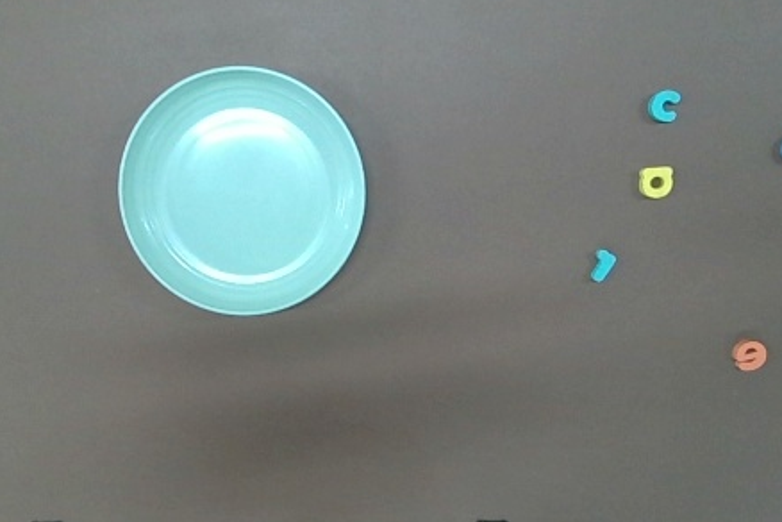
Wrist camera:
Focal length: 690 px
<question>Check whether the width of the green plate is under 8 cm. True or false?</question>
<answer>false</answer>
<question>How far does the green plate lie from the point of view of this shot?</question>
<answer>56.8 cm</answer>
